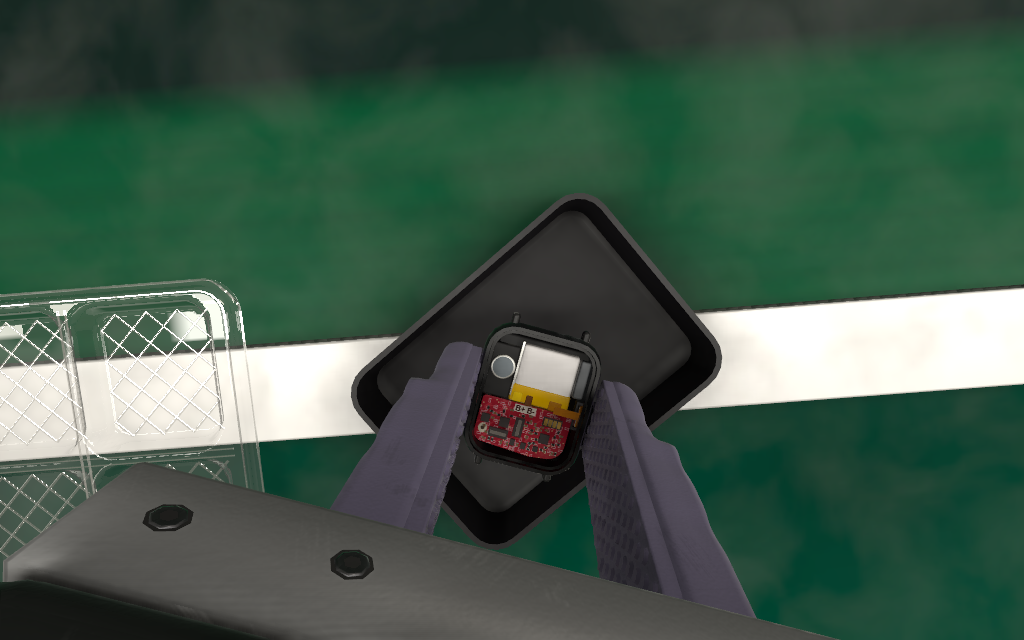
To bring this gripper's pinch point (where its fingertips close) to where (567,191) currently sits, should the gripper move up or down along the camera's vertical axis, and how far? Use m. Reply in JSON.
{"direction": "up", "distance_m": 0.075}

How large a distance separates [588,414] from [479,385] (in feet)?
0.113

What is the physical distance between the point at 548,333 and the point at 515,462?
0.136 feet

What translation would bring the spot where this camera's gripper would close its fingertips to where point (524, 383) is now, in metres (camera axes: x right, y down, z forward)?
(-0.003, -0.005, -0.006)

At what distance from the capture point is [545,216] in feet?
0.662

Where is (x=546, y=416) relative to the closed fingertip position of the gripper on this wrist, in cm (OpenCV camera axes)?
(0.4, 0.5, -0.4)

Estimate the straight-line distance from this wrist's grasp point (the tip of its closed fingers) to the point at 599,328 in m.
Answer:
0.058

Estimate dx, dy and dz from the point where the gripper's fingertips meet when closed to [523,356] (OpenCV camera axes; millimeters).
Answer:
(-3, -13, -7)

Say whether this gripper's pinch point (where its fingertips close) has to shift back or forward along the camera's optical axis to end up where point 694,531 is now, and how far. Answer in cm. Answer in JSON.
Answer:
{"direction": "back", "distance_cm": 7.5}

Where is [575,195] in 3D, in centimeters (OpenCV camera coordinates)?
(2.2, -4.3, 20.1)

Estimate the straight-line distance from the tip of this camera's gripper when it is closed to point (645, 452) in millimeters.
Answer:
54

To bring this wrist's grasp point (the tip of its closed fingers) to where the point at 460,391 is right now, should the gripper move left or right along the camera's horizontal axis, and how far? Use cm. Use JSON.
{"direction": "left", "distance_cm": 1.9}

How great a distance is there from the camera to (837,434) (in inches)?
9.35

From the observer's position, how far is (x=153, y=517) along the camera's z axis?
0.063 meters

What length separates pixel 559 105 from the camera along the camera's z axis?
0.226m

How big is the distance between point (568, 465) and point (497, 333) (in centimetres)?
4.6

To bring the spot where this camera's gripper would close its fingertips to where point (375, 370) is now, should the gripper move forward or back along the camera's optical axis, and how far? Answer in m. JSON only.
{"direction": "forward", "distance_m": 0.037}

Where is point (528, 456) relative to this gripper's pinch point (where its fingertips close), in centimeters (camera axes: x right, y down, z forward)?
(-0.1, 1.9, 0.1)

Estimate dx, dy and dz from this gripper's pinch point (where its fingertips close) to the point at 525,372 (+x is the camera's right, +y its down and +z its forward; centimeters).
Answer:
(-0.3, -0.8, -0.6)

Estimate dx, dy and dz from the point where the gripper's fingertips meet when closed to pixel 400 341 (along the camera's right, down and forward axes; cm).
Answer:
(-4.6, -1.7, 2.2)
